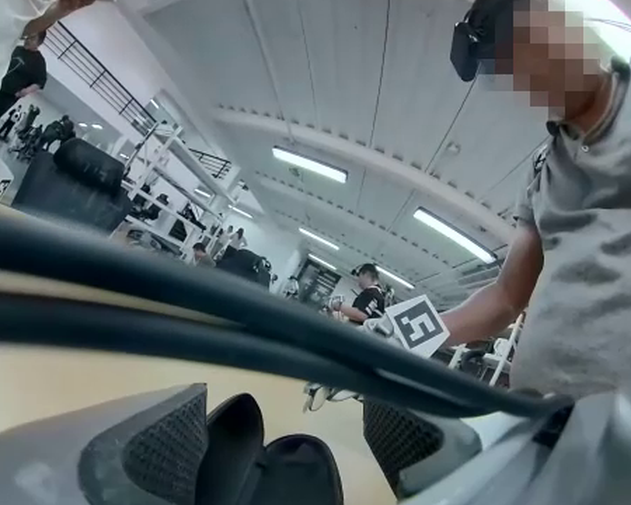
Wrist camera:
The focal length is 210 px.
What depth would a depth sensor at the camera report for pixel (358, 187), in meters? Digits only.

3.37

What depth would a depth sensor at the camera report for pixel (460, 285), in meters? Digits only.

3.80

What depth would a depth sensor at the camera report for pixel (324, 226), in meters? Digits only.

4.66

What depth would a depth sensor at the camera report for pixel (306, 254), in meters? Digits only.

4.82

